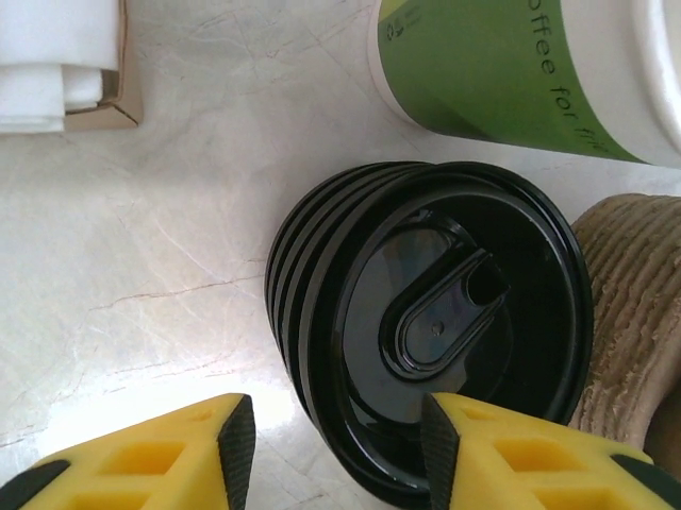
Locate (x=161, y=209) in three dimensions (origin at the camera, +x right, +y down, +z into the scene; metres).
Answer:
(-0.059, -0.016, 0.141)

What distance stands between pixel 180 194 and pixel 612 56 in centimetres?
12.3

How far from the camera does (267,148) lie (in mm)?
148

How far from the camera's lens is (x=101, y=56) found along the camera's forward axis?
0.251ft

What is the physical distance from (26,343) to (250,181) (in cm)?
9.1

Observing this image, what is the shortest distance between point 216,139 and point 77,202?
4.8cm

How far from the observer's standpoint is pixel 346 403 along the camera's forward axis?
0.101 m

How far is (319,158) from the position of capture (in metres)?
0.155

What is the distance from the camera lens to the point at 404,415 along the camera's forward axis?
130 millimetres

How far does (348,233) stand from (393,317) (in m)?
0.042

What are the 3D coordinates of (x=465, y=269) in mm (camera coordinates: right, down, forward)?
(41, 4, 129)

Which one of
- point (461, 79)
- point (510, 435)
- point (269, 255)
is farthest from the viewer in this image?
point (269, 255)

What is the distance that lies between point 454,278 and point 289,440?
0.105m

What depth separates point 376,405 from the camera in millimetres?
126

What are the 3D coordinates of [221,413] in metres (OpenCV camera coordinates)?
(-0.021, 0.029, 0.077)

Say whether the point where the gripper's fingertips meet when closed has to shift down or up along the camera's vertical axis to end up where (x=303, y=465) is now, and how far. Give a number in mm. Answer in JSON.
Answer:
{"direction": "down", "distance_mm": 59}

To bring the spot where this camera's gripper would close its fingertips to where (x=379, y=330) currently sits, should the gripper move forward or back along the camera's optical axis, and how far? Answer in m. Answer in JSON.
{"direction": "forward", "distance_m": 0.034}

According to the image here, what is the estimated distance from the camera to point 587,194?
20.8 cm

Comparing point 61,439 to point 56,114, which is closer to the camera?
point 56,114

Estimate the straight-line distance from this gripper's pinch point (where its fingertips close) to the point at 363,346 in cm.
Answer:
3.4

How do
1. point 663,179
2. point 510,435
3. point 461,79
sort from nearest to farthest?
point 510,435
point 461,79
point 663,179

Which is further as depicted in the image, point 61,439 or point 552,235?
point 61,439

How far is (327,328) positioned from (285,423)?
0.099m

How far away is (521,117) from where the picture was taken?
98 millimetres

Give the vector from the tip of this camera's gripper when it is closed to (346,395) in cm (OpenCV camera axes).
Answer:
(0.2, -0.1, 0.8)

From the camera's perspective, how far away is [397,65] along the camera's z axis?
0.134 meters

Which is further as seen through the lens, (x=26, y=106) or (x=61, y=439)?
(x=61, y=439)
